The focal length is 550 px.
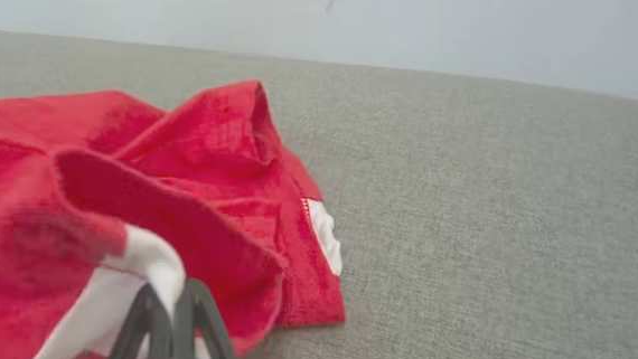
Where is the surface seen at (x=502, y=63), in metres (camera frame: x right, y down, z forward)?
(0.155, -0.098, 0.552)

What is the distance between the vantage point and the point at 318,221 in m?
0.229

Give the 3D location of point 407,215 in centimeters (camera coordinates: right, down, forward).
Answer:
(3.6, 1.6, 24.5)

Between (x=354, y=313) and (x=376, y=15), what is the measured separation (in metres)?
0.411

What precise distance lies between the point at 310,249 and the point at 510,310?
0.237 ft

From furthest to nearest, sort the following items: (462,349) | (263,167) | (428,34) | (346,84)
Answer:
1. (428,34)
2. (346,84)
3. (263,167)
4. (462,349)

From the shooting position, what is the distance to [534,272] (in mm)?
222

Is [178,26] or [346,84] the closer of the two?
[346,84]

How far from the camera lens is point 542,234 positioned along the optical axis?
0.797 ft

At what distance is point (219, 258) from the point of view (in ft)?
0.510

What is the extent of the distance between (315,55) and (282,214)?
38.8 centimetres

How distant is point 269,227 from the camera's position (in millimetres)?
207

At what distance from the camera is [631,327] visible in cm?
20.4

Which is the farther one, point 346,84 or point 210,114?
point 346,84

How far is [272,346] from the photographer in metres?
0.179

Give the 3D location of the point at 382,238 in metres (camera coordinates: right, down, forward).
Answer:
(0.025, 0.024, 0.230)

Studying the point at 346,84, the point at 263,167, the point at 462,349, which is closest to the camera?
the point at 462,349

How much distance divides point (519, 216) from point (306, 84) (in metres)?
0.165

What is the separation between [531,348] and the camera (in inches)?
7.49

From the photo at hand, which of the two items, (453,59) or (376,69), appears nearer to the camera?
(376,69)

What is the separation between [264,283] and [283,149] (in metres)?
0.112

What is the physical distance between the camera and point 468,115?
0.337m

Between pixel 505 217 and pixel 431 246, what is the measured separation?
40 millimetres
